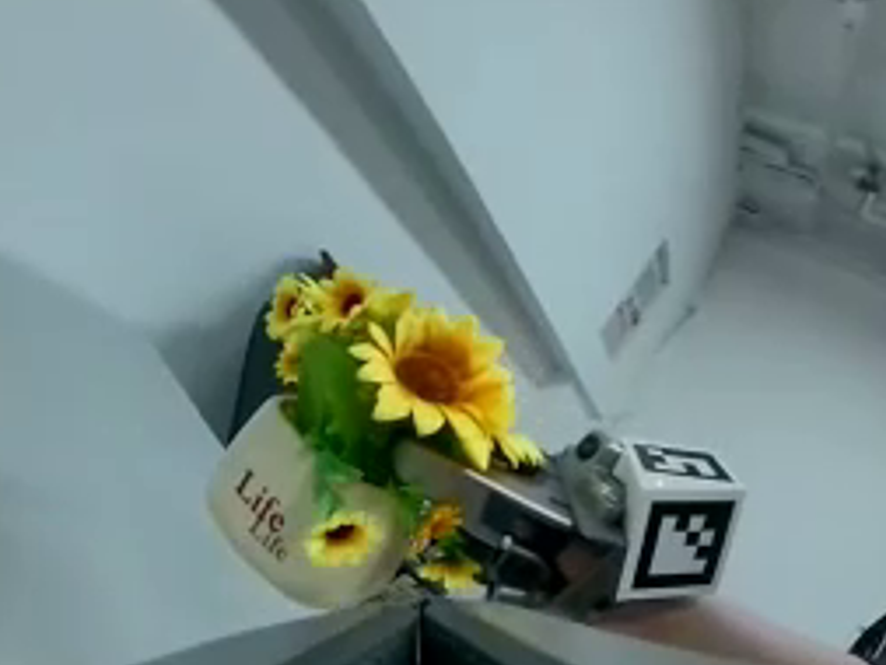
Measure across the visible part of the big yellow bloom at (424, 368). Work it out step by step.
Real size ≈ 8.1 cm
Edge pixels: (367, 340), (511, 412)
Apparent size = √((511 - 367)² + (412 - 340)²) = 161 px
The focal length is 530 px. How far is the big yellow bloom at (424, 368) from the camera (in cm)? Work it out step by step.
Distance = focal length · real size / apparent size = 530 · 8.1 / 161 = 26.7 cm
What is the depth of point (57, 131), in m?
0.70
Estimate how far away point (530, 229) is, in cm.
141.8
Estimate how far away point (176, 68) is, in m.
0.77
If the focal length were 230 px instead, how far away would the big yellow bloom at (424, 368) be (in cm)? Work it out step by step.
Distance = focal length · real size / apparent size = 230 · 8.1 / 161 = 11.6 cm
